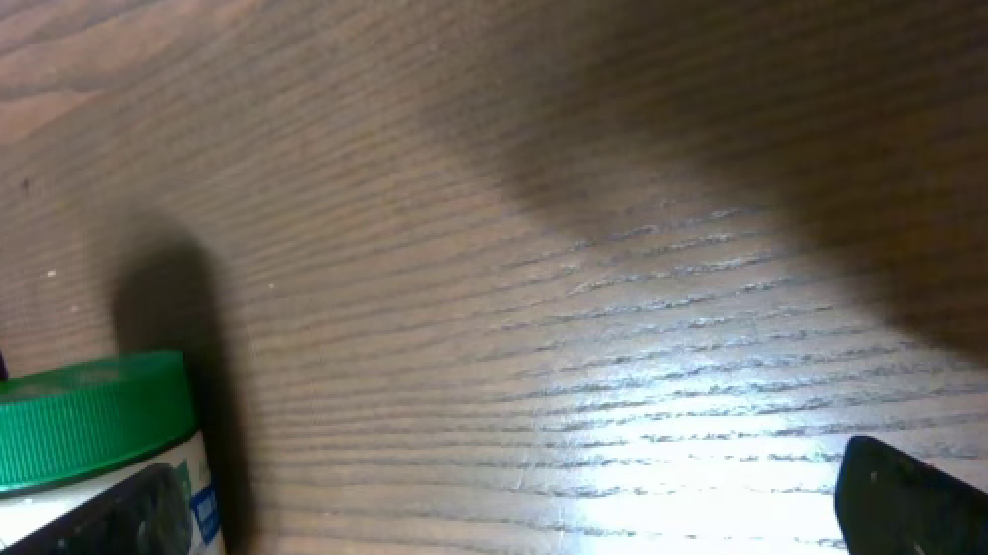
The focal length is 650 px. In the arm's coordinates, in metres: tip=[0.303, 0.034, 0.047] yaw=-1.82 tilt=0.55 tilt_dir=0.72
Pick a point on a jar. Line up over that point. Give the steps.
Jar: at (56, 432)
Going straight down, the gripper lands at: (616, 392)
Offset right in the image: about -0.136 m
Offset up in the image: about -0.017 m
Image right, in the arm's axes = (cos(yaw), sin(yaw)) = (cos(-1.82), sin(-1.82)) = (-0.247, -0.969)
Image up, in the arm's axes = (-sin(yaw), cos(yaw)) = (0.969, -0.247)
Move = offset right * image right + offset up * image up = -0.136 * (-0.247, -0.969) + (-0.017) * (0.969, -0.247) = (0.017, 0.136) m
Goal = tip + move = (0.303, 0.034) + (0.017, 0.136) = (0.320, 0.170) m
Distance to move = sqrt(0.017^2 + 0.136^2) = 0.137 m
Lined up before moving (within 0.02 m)? 0.137 >= 0.02, so no
